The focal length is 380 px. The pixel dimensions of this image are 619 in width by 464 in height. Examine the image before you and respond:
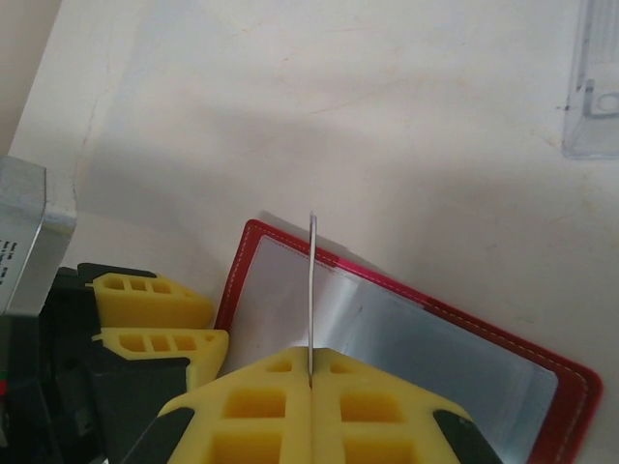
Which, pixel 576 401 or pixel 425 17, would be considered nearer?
pixel 576 401

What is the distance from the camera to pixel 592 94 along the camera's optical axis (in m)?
0.132

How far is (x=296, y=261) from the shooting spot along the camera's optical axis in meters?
0.187

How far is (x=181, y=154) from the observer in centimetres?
26.4

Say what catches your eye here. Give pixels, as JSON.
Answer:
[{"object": "metal needle", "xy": [311, 280]}]

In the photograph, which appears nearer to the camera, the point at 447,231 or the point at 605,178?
the point at 605,178

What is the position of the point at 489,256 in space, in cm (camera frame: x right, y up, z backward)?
(6.8, -0.9, -14.1)

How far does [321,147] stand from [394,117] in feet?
0.130

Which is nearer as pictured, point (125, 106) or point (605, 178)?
point (605, 178)

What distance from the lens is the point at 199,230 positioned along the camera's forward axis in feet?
0.778

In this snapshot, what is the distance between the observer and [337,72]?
0.655 feet

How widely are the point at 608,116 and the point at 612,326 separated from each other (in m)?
0.070

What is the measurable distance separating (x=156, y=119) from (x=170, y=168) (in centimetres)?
5.2

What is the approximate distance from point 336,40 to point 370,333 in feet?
0.505

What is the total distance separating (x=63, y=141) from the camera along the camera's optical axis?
38.7 cm

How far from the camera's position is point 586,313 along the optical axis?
121mm

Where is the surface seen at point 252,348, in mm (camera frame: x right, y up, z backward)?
(-27, -58, -190)

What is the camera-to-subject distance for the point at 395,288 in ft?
0.521
